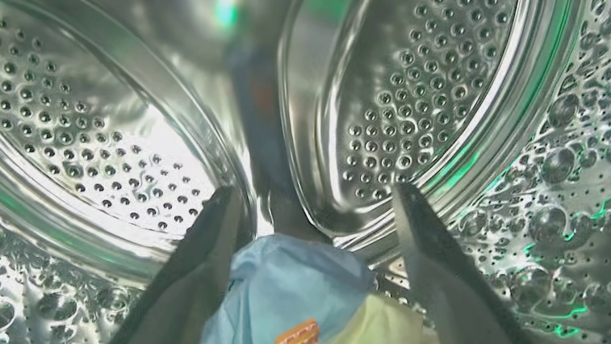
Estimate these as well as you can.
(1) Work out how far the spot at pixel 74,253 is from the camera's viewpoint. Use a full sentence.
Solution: In this image, the depth of the spot at pixel 74,253 is roughly 324mm.
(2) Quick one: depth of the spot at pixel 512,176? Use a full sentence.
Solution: In this image, the depth of the spot at pixel 512,176 is roughly 276mm.
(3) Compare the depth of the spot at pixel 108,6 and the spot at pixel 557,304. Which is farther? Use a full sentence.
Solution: When the spot at pixel 108,6 and the spot at pixel 557,304 are compared by camera distance, the farther is the spot at pixel 108,6.
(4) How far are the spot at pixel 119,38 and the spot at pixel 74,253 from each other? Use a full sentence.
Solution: Going straight from the spot at pixel 119,38 to the spot at pixel 74,253 covers 177mm.
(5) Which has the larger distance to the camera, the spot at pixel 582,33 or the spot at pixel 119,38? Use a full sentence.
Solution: Ranking the spot at pixel 582,33 and the spot at pixel 119,38 by depth, the farther comes out as the spot at pixel 119,38.
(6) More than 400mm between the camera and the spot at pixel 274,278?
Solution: nope
